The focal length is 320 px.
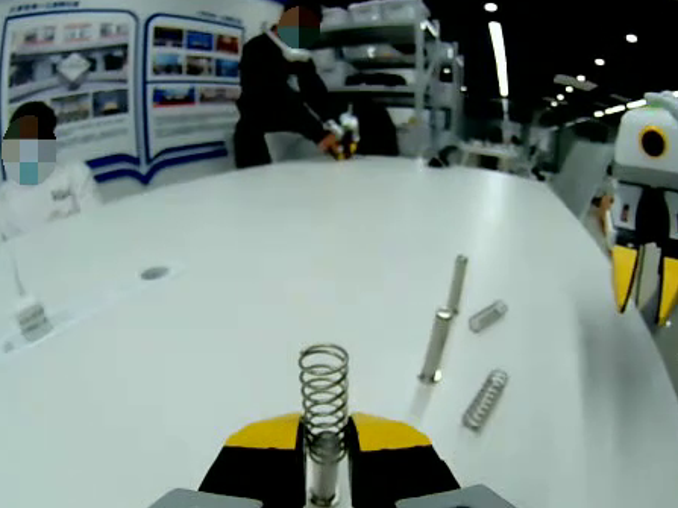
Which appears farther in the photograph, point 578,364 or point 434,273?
point 434,273

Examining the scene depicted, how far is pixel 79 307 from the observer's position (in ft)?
0.885

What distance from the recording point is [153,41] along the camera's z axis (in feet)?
5.161

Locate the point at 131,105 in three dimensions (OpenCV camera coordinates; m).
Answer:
(-1.329, -0.988, 1.616)

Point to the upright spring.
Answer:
(325, 382)

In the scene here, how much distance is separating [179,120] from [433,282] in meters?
2.296

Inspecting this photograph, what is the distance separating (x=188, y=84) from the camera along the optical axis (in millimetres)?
1955

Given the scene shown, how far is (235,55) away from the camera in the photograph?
2243mm

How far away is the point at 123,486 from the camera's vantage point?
0.372 feet

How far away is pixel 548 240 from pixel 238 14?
285.1 cm

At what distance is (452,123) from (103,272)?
141.48 inches

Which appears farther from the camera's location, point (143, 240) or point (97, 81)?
point (97, 81)

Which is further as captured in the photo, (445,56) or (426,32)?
(445,56)

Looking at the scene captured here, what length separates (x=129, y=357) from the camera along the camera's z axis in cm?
21.5

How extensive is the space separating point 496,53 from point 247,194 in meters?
5.506

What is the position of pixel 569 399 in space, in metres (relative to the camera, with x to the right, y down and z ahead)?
(0.180, 0.109, 0.182)

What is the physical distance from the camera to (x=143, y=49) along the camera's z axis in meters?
1.529

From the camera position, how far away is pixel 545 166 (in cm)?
475.9
